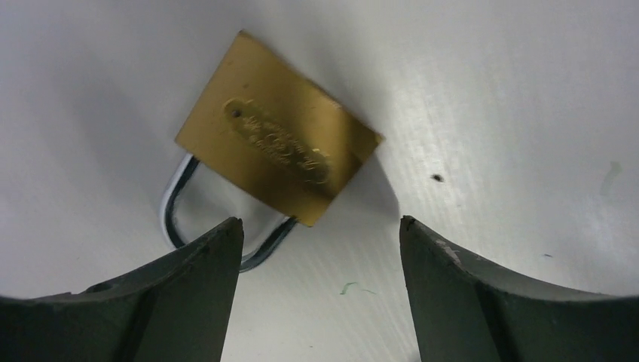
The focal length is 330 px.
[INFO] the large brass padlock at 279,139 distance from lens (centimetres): 13.4
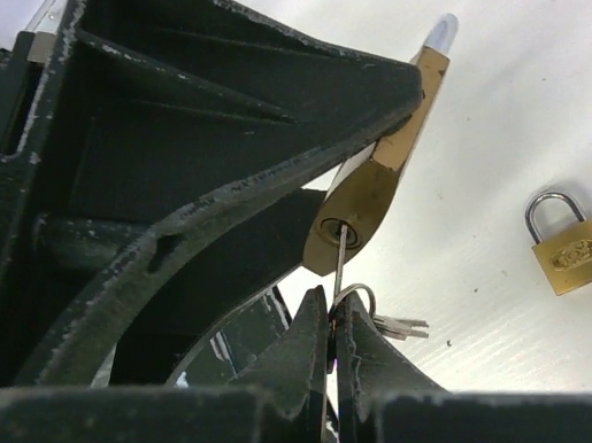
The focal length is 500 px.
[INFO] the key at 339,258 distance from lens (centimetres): 15.3
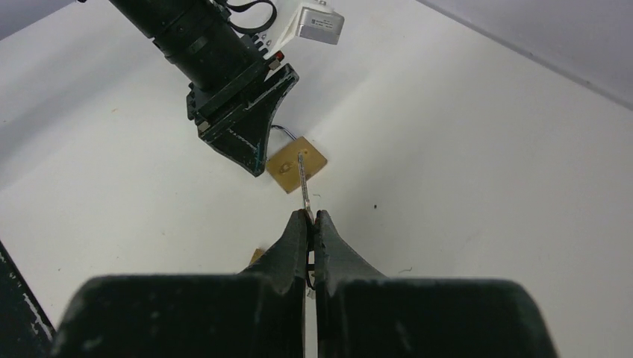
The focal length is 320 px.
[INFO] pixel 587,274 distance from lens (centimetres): 35.6
